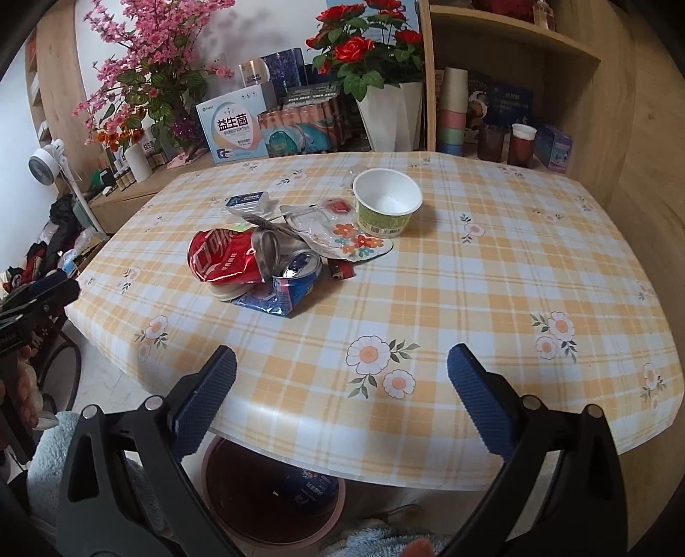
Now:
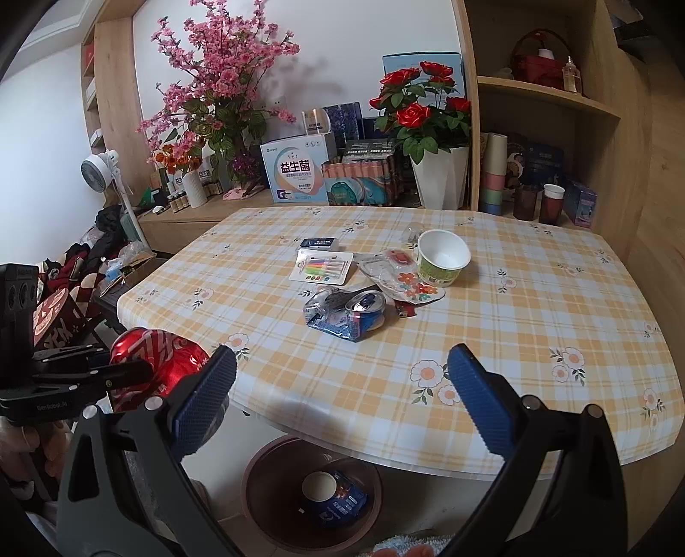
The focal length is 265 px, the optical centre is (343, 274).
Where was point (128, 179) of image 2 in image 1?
[76, 165]
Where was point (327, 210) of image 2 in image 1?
[265, 163]
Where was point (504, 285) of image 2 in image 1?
[469, 233]
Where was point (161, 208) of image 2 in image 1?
[110, 188]
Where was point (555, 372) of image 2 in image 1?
[540, 345]
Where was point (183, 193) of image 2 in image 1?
[128, 169]
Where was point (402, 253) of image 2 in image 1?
[341, 201]
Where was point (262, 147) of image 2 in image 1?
[198, 106]
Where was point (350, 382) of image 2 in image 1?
[272, 370]
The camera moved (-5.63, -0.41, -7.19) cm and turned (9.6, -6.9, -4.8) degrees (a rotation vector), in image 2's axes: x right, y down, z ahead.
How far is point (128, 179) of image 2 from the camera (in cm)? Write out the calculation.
Same point in image 1: (76, 165)
Lens distortion: too large to triangulate
Depth by eye ≈ 138.9 cm
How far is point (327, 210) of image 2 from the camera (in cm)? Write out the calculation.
Same point in image 1: (265, 163)
Lens distortion: too large to triangulate
Depth by eye ≈ 73.9 cm
